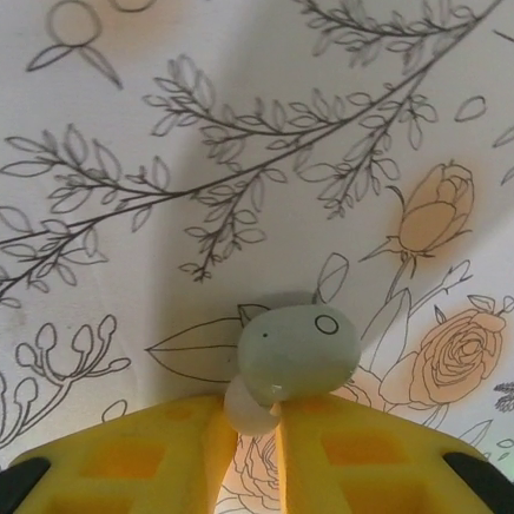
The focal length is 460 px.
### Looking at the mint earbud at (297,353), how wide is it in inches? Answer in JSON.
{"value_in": 0.6}

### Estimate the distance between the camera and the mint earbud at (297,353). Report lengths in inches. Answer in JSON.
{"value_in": 3.2}

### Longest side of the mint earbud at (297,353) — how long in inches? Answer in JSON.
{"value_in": 1.1}

